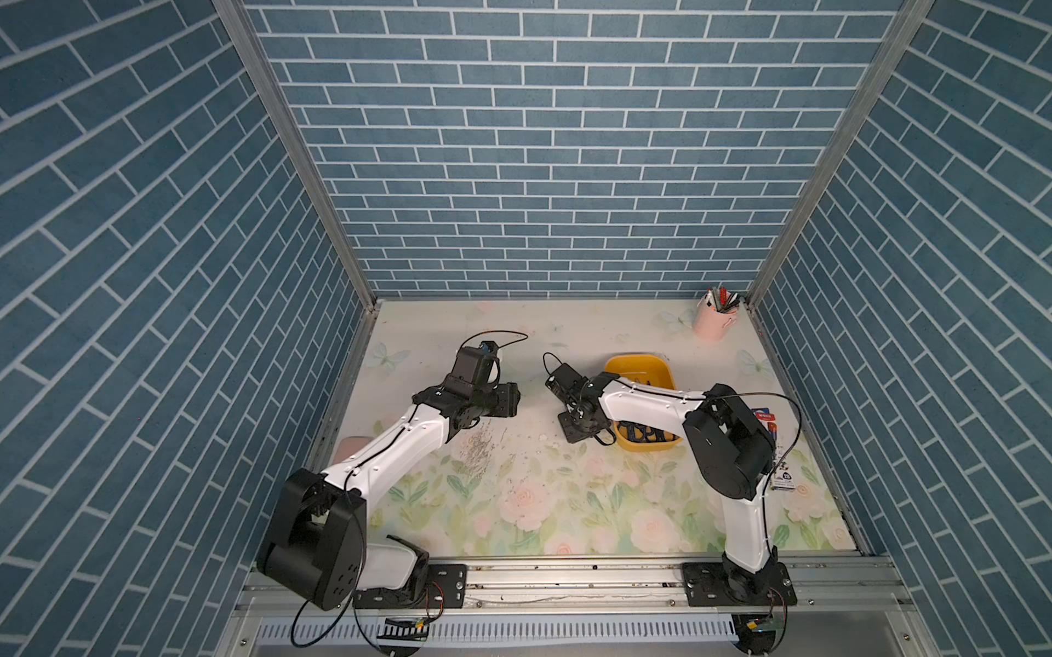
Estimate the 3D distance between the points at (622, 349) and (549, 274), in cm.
31.0
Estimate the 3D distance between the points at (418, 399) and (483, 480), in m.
0.356
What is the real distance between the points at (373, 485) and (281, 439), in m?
0.544
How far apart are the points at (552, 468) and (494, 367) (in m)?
0.325
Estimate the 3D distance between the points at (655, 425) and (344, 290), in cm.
94.3
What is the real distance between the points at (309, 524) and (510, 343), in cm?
42.4
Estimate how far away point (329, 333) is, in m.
1.050
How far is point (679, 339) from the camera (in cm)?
114.8
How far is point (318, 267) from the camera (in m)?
1.007
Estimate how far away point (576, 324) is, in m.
1.177
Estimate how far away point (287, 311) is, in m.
0.866
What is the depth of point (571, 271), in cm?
118.9
